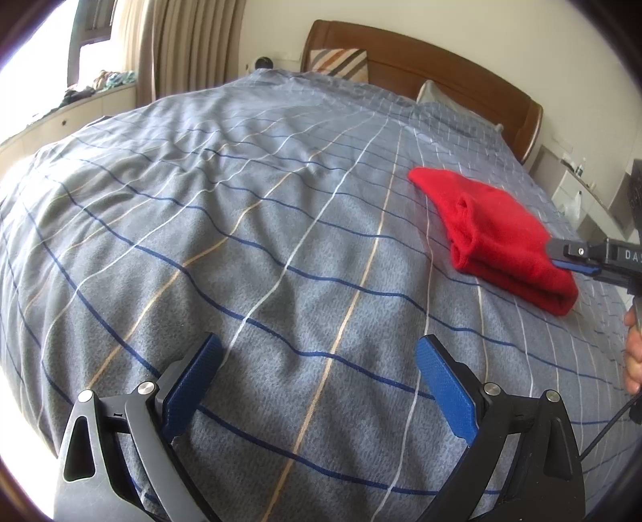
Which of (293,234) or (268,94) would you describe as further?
(268,94)

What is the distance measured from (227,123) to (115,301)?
330 mm

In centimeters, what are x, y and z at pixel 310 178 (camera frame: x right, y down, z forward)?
(-0.7, -8.7, 23.5)

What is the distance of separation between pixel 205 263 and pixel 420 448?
5.93 inches

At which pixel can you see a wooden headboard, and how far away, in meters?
(421, 68), 1.141 meters

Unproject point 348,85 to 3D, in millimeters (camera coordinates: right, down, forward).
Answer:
(151, -890, 977)

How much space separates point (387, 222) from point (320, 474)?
184 millimetres

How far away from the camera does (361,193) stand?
23.2 centimetres

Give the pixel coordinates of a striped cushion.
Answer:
(341,64)

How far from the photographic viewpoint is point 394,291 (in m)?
0.145

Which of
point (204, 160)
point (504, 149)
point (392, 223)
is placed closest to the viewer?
point (392, 223)

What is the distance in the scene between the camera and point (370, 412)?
96mm

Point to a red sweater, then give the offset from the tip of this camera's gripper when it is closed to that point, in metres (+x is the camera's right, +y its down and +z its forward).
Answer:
(493, 237), offset (0.158, -0.061, 0.051)

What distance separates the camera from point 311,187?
22.2 cm

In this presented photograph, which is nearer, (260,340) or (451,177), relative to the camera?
(260,340)

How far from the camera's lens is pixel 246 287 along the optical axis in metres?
0.132

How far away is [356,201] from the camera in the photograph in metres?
0.216

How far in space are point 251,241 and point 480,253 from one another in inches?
6.80

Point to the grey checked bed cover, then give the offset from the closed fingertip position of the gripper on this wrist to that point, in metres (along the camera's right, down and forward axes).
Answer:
[240,200], offset (-0.061, -0.088, 0.056)

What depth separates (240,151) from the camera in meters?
0.251

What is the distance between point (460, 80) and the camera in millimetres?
1095
